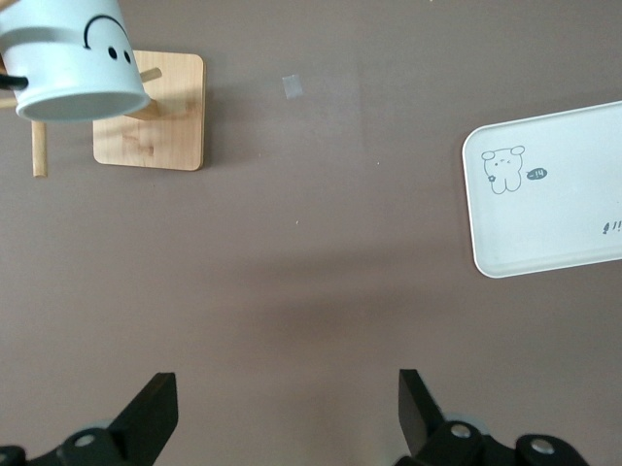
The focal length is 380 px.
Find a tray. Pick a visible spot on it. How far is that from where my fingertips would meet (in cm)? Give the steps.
Where the fingertips would meet: at (290, 379), depth ~ 16.4 cm
Tray: at (542, 175), depth ~ 52.6 cm
Forward = object depth - fingertip depth = 52.6 - 16.4 = 36.2 cm
Right of the fingertips ~ 33.2 cm
Down from the fingertips ~ -15.0 cm
Total distance = sqrt(forward**2 + right**2 + down**2) = sqrt(36.2**2 + 33.2**2 + (-15.0)**2) = 51.4 cm
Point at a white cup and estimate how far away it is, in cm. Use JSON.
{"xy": [65, 48], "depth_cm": 26.0}
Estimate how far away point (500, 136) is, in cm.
52.0
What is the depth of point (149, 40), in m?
0.528
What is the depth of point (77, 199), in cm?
57.5
